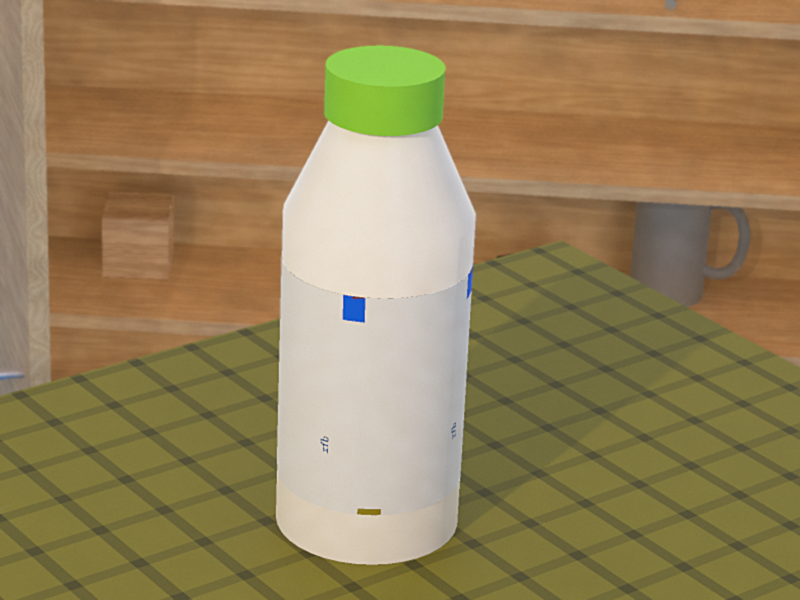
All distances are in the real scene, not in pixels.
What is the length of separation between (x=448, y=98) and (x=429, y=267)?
5.086ft

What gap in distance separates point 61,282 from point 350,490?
153.1 cm

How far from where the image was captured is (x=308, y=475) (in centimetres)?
64.2

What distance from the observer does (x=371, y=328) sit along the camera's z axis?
0.618 metres

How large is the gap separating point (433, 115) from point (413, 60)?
1.7cm

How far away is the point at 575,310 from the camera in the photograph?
2.608ft

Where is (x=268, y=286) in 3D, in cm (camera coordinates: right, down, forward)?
(-11.5, -1.2, 215.1)

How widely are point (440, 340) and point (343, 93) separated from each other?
6.9 cm

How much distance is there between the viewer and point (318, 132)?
2090 mm

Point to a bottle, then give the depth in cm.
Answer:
(374, 318), 61.6 cm

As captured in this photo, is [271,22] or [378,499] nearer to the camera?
[378,499]

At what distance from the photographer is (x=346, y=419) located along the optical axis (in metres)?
0.629

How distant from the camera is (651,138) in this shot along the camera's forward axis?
6.922 feet

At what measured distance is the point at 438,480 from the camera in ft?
2.117

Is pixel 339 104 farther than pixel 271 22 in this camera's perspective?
No

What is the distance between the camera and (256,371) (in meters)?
0.746

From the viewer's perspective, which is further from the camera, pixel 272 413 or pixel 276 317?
pixel 276 317

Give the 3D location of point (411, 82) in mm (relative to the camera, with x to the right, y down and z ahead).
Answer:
(3, -54, 604)
